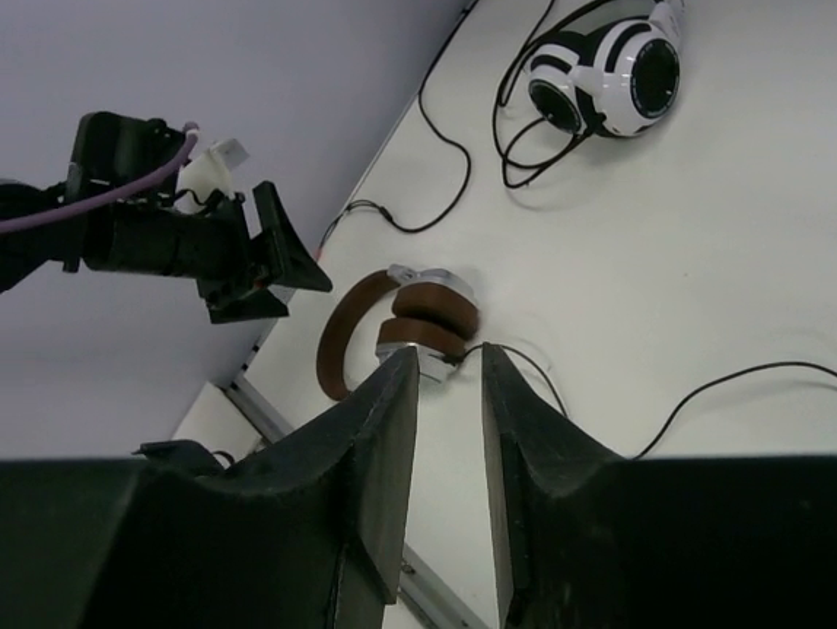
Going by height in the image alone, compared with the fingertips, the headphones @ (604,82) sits higher.
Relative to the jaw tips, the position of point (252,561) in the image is lower.
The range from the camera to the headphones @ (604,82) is 48.1 cm.
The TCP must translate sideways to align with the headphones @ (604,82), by 12.0 cm to the right.
